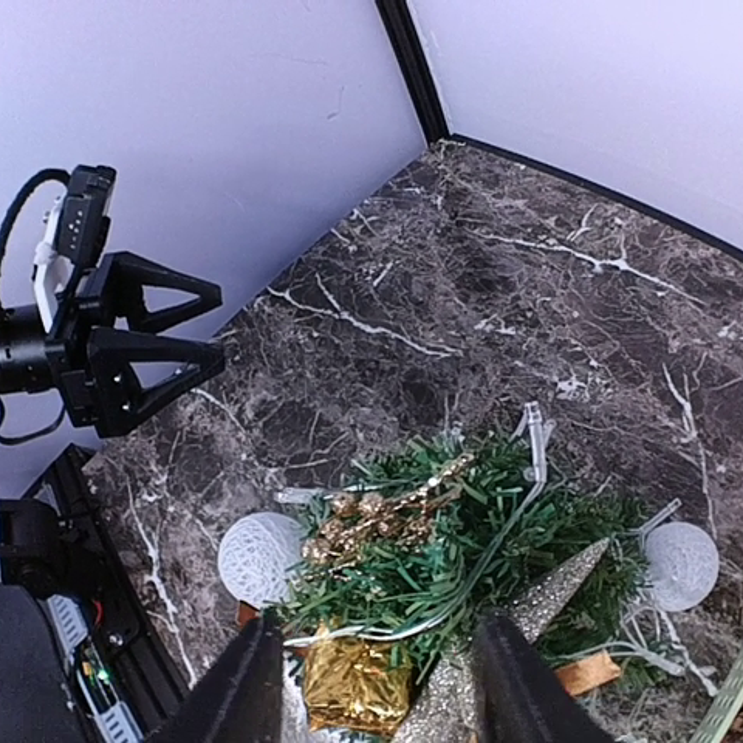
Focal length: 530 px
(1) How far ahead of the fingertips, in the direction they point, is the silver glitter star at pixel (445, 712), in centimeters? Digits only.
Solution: 2.0
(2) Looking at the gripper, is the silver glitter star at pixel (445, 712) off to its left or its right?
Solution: right
